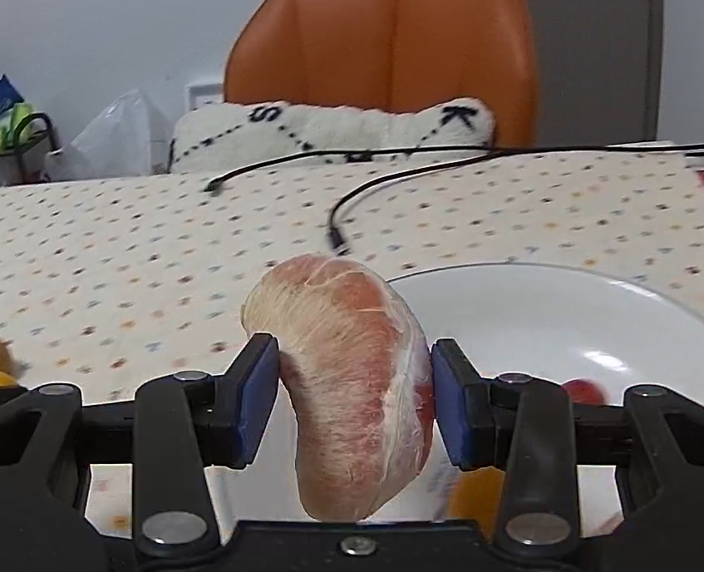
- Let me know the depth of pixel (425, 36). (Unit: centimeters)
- 81.8 centimeters
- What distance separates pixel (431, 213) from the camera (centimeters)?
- 44.1 centimeters
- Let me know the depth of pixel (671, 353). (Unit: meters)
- 0.245 meters
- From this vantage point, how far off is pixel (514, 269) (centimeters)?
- 29.5 centimeters
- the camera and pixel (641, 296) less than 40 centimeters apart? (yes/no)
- yes
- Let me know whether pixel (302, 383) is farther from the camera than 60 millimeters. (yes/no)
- yes
